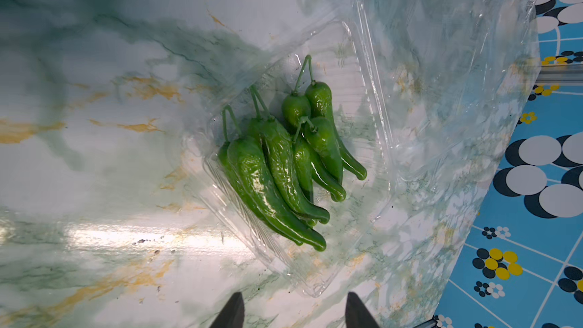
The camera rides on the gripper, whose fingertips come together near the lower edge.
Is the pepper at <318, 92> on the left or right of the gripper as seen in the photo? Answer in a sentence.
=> Relative to the end effector, the pepper at <318, 92> falls on the right.
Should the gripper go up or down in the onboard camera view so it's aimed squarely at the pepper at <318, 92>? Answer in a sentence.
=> To line up on the pepper at <318, 92>, the camera view shows the gripper should go up.
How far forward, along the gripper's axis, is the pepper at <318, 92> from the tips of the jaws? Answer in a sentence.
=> Looking down the gripper's axis, the fingertips are behind the pepper at <318, 92> by 130 millimeters.
